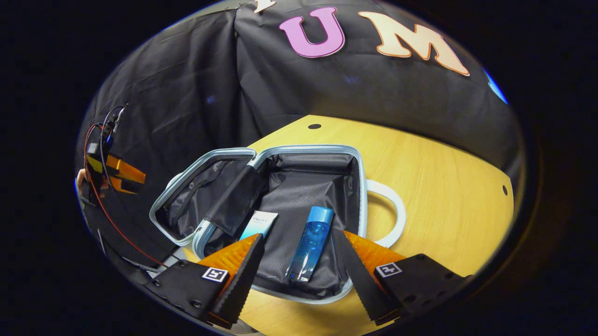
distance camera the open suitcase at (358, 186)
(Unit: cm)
23.1cm.
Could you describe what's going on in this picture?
A fisheye view shows a small open case with a dark lining on a light wooden table, with a blue item and a tube-like item inside it. Two black and orange gripper fingers reach in from the bottom edge, and another orange-tipped device is visible at the left. Behind the table hangs a dark cloth with large colorful letters on it.
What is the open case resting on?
A light wooden table
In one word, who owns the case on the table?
Unknown
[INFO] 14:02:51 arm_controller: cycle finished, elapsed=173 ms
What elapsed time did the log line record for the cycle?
The log recorded an elapsed time of 173 ms.
